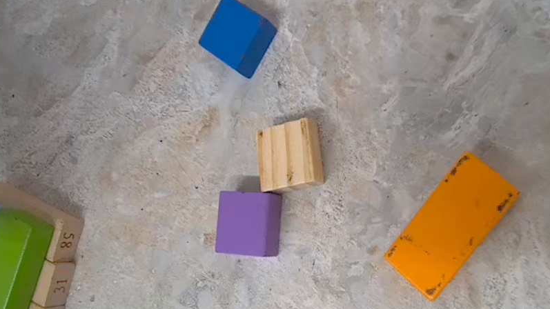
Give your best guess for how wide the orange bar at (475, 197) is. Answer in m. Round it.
Measured across, the orange bar at (475, 197) comes to 0.03 meters.

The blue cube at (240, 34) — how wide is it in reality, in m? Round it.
The physical width of the blue cube at (240, 34) comes out to 0.03 meters.

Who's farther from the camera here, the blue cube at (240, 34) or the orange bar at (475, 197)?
In this photo, of the blue cube at (240, 34) and the orange bar at (475, 197), the more distant one is the blue cube.

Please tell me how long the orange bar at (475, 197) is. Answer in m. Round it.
The longest side of the orange bar at (475, 197) is approximately 0.06 meters.

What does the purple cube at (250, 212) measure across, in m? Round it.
The purple cube at (250, 212) measures 0.03 meters across.

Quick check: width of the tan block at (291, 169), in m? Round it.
Edge to edge, the tan block at (291, 169) spans 0.03 meters.

